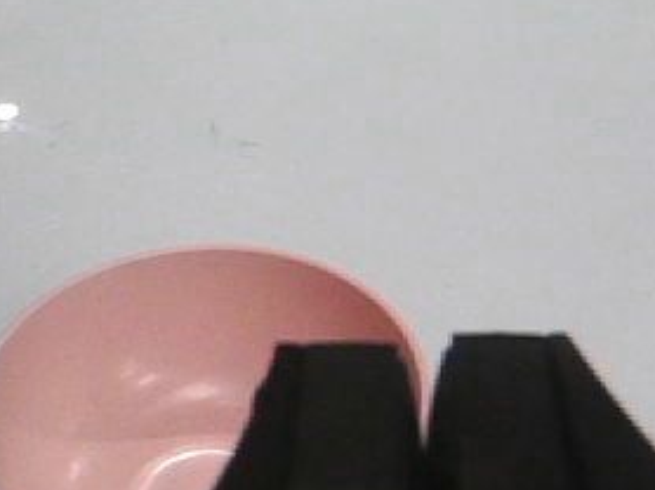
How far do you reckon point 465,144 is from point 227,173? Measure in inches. 4.8 in
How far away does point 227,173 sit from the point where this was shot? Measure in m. 0.554 m
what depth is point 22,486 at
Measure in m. 0.361 m
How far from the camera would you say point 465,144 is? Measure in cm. 58.1 cm
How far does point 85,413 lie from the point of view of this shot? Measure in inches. 15.5 in
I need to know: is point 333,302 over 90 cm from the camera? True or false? false
